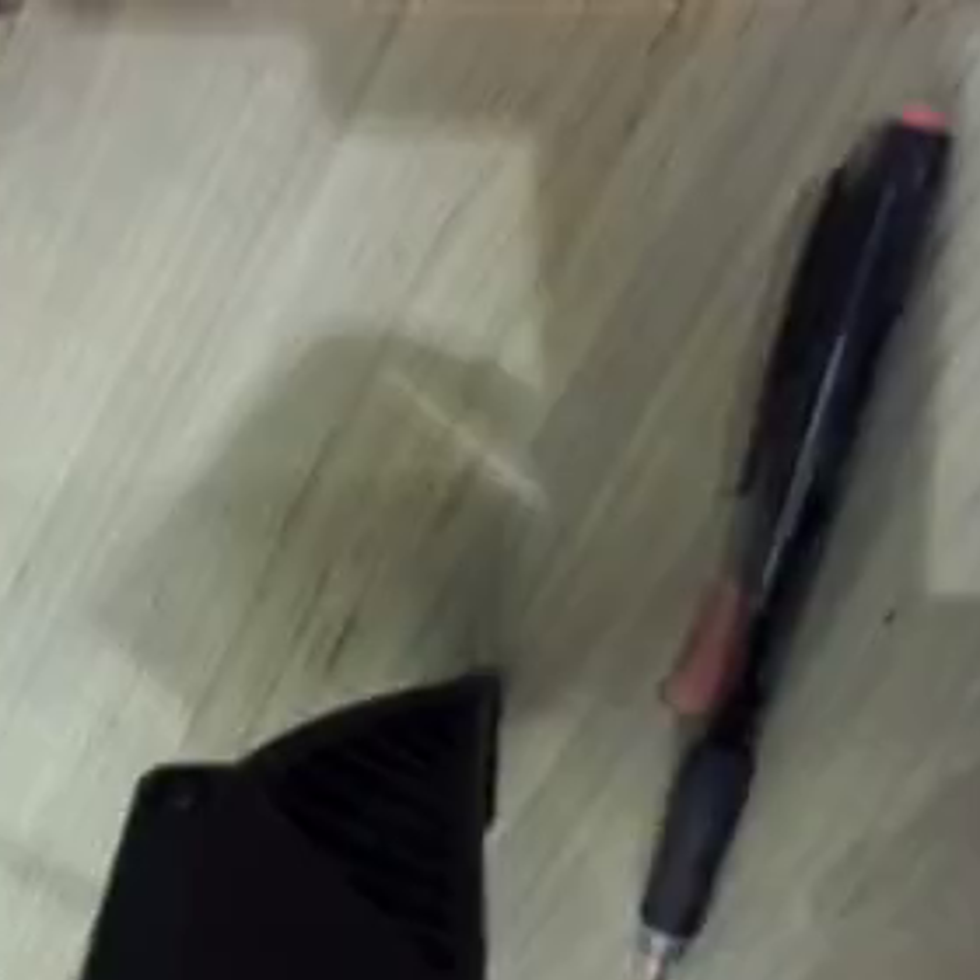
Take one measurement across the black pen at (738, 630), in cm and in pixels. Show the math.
Real size ≈ 13.1 cm
Endpoints: (638, 933), (912, 106)
Size in pixels = √((912 - 638)² + (933 - 106)²) = 871 px
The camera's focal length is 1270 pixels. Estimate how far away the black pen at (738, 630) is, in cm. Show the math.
Depth = focal length × real size / size in pixels = 1270 × 13.1 / 871 = 19.1 cm
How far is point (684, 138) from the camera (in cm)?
17.8
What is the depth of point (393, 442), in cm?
19.2
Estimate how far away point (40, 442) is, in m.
0.19
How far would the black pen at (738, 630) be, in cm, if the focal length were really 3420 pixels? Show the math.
Depth = focal length × real size / size in pixels = 3420 × 13.1 / 871 = 51.4 cm
